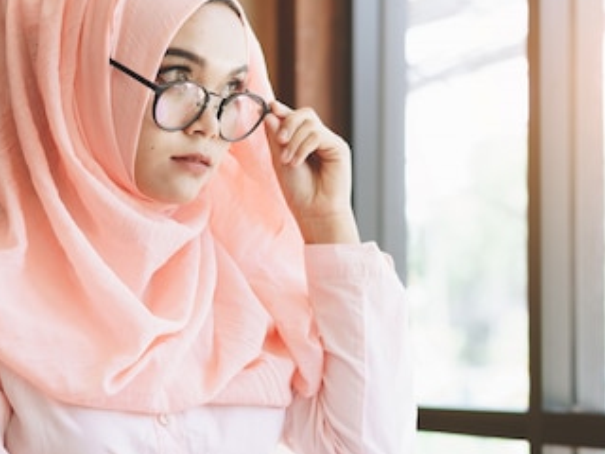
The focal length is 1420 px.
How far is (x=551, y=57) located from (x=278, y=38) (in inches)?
32.2

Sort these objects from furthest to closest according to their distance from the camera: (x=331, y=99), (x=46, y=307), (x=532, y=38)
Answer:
(x=331, y=99) → (x=532, y=38) → (x=46, y=307)

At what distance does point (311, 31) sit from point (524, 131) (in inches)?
26.2

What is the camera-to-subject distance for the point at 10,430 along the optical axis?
1.56 m

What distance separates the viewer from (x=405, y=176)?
318cm

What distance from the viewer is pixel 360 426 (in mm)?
1809

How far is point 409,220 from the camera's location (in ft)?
10.3

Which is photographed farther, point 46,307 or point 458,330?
point 458,330

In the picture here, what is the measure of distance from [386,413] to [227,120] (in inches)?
17.4

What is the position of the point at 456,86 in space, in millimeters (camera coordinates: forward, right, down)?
(3000, 324, -296)

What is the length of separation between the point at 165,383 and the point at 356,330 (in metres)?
0.29

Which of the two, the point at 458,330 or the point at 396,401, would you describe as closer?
the point at 396,401

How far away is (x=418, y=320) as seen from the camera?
10.1 feet

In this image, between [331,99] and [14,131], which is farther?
[331,99]

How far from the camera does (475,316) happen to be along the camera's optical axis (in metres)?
2.88

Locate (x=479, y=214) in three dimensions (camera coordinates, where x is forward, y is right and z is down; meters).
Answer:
(2.88, 0.36, -0.02)

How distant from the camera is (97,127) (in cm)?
172

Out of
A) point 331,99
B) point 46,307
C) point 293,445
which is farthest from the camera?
point 331,99

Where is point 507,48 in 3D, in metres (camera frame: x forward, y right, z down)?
(2.82, 0.41, -0.35)

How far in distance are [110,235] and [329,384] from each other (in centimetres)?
35

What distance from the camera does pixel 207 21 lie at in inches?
67.3

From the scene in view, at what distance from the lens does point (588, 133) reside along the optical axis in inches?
102

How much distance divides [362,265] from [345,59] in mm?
1521
